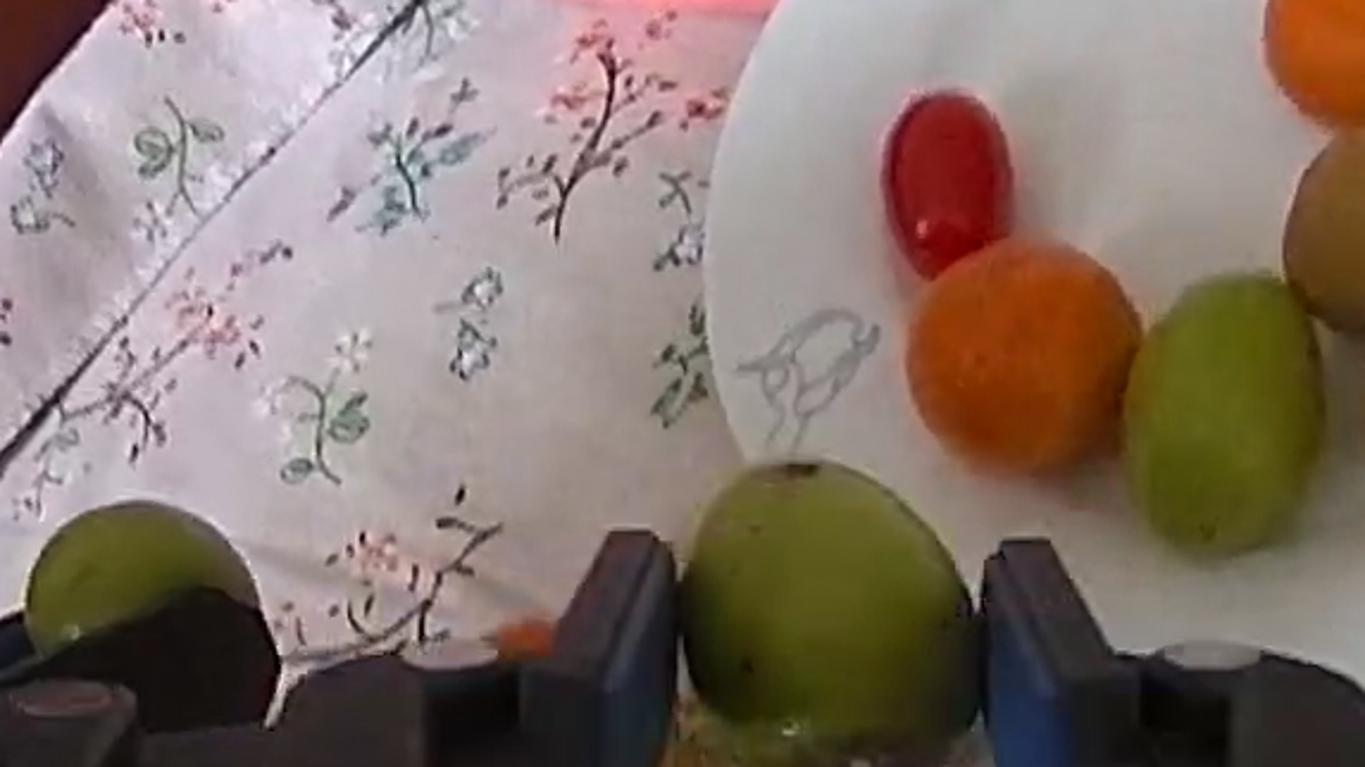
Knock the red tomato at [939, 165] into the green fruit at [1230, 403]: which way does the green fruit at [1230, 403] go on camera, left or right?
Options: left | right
right

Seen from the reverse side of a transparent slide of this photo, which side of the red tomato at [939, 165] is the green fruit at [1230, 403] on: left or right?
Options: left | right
left

